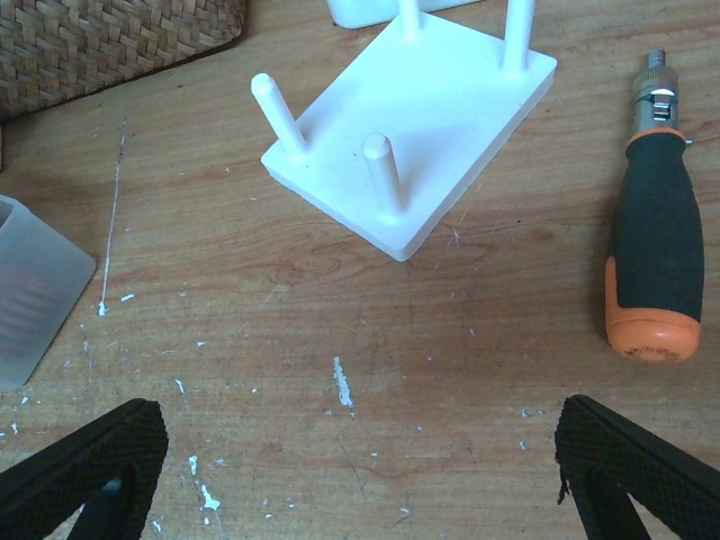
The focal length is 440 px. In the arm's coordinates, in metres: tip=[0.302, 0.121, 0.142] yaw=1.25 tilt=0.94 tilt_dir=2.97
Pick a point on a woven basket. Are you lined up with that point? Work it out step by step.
Woven basket: pixel (113, 45)
Spot straight below the gripper: (418, 451)
Offset right in the image ≈ -0.213 m
Offset up in the image ≈ 0.290 m
Image right, in the arm's axes = (cos(yaw), sin(yaw)) = (cos(1.25), sin(1.25)) = (0.315, 0.949)
Image up, in the arm's axes = (-sin(yaw), cos(yaw)) = (-0.949, 0.315)
Move = offset right × image right + offset up × image up = -0.213 × (0.315, 0.949) + 0.290 × (-0.949, 0.315) = (-0.342, -0.111) m
New position = tip + move = (0.302, 0.121) + (-0.342, -0.111) = (-0.040, 0.010) m
Length of the move = √((-0.342)² + (-0.111)²) = 0.360 m
Lined up (within 0.02 m)? 0.360 ≥ 0.02, so no
